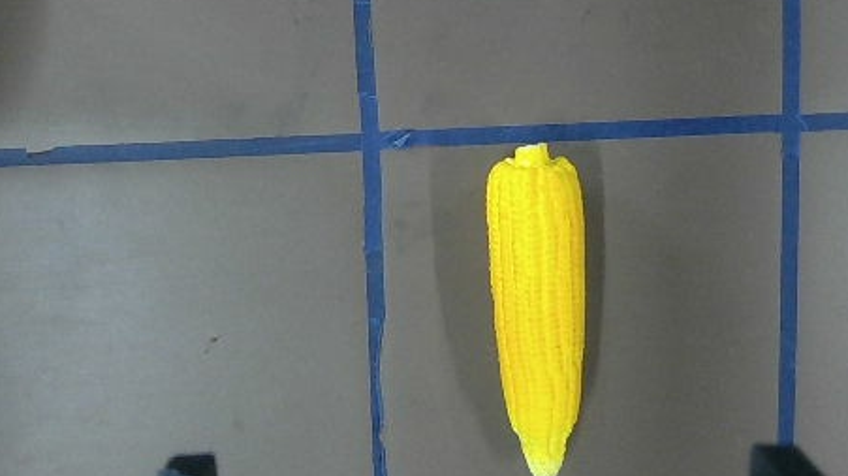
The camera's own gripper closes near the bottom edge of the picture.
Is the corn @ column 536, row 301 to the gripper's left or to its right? Right.
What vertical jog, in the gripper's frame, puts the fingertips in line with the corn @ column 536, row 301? Down: 4.9 centimetres.
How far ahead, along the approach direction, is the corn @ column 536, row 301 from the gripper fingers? 29.1 centimetres.
